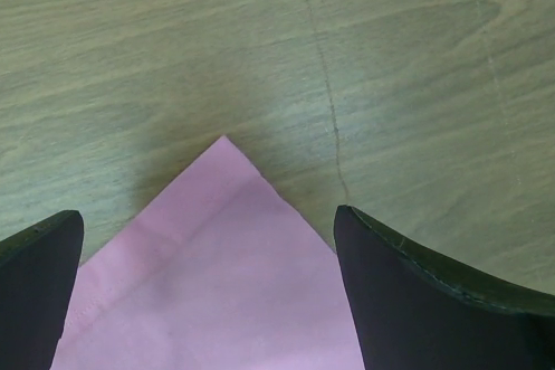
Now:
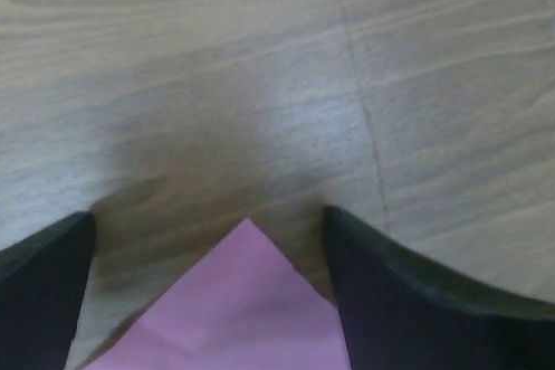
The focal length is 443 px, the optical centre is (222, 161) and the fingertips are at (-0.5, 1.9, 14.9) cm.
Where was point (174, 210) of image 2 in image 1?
[168, 130]
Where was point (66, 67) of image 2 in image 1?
[83, 15]
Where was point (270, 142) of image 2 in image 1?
[243, 76]
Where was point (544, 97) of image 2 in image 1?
[465, 41]
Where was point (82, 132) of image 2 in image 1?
[94, 67]
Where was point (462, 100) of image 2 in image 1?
[398, 42]
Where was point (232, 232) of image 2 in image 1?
[211, 148]
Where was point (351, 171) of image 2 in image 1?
[308, 99]
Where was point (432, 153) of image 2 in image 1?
[374, 85]
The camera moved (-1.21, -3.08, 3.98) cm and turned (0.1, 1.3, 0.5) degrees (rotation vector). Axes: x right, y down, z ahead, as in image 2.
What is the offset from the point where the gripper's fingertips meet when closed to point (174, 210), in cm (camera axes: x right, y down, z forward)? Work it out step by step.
In image 1: (168, 130)
Lens distortion: small
Without the rotation = (168, 130) rotated by (-0.1, -1.3, -0.5) degrees = (158, 131)
Parallax in y = 131 - 210 = -79 px
Pixels from centre = 131 - 161 = -30 px
Depth = (focal length * move down - pixels from centre * move ahead) / parallax = (443 * (-3.08) - (-30) * 3.98) / (-79) = (-1364.44 - (-119.4)) / (-79) = -1245.04 / (-79) = 15.8 cm
Right of the camera = (x - centre x) * depth / focal length = (174 - 222) * 15.8 / 443 = -1.7 cm
Down from the camera = (y - centre y) * depth / focal length = (210 - 161) * 15.8 / 443 = 1.7 cm
Offset = (right, down, depth) - fingertips = (-1.7, 1.7, 15.8) - (-0.5, 1.9, 14.9) = (-1.2, -0.2, 0.9) cm
Between the fingers? maybe
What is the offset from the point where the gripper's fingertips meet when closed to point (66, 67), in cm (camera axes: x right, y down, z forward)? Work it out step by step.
In image 1: (83, 15)
Lens distortion: small
Without the rotation = (83, 15) rotated by (-0.1, -1.3, -0.5) degrees = (71, 16)
Parallax in y = 16 - 67 = -51 px
Pixels from centre = 16 - 161 = -145 px
Depth = (focal length * move down - pixels from centre * move ahead) / parallax = (443 * (-3.08) - (-145) * 3.98) / (-51) = (-1364.44 - (-577.1)) / (-51) = -787.34 / (-51) = 15.4 cm
Right of the camera = (x - centre x) * depth / focal length = (66 - 222) * 15.4 / 443 = -5.4 cm
Down from the camera = (y - centre y) * depth / focal length = (67 - 161) * 15.4 / 443 = -3.3 cm
Offset = (right, down, depth) - fingertips = (-5.4, -3.3, 15.4) - (-0.5, 1.9, 14.9) = (-4.9, -5.2, 0.5) cm
Between the fingers? no
